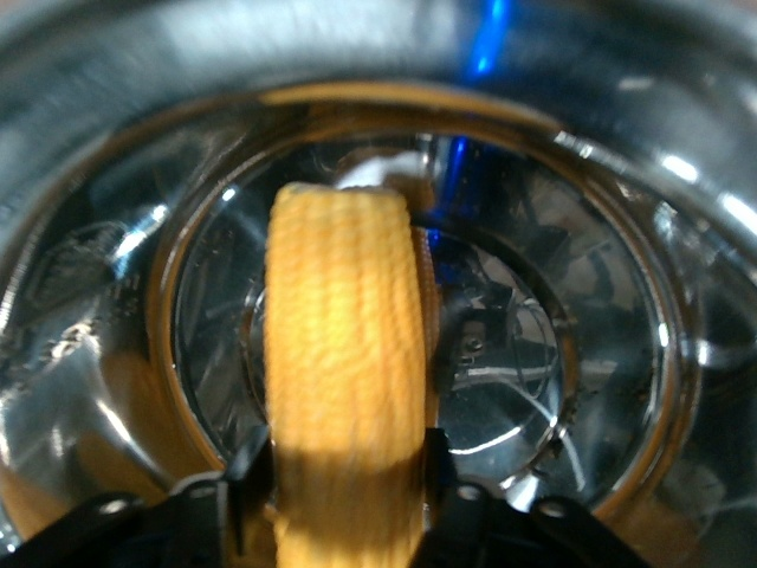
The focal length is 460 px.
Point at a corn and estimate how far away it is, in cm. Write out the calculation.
Pixel: (345, 361)
Edge pixels: (266, 376), (424, 376)
Size in the image = 424 − 266 = 158 px
Physical size ≈ 4.9 cm
Depth = focal length × physical size ÷ size in the image = 460 × 4.9 ÷ 158 = 14.3 cm
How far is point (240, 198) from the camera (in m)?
0.208
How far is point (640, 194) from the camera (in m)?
0.174
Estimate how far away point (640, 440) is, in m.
0.201
